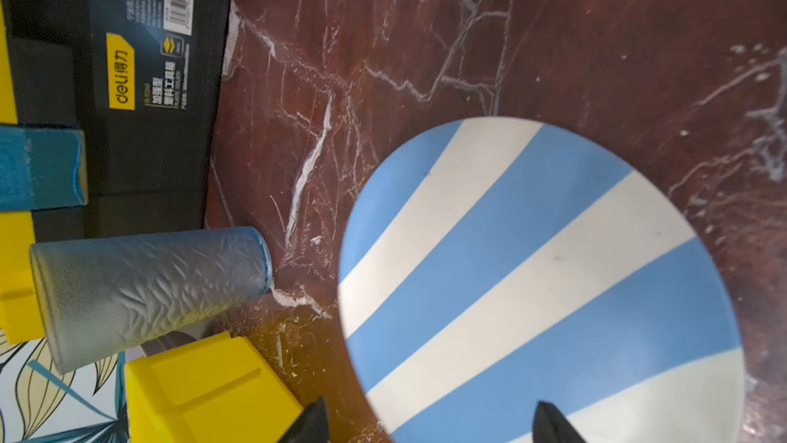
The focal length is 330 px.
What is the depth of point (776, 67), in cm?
10.5
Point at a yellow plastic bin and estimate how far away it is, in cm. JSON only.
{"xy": [214, 408], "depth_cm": 27.8}
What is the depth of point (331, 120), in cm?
23.4
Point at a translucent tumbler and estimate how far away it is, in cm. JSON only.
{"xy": [118, 289], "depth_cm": 22.1}
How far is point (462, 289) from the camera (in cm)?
18.3
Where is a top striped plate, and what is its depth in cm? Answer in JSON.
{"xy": [532, 281], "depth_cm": 15.7}
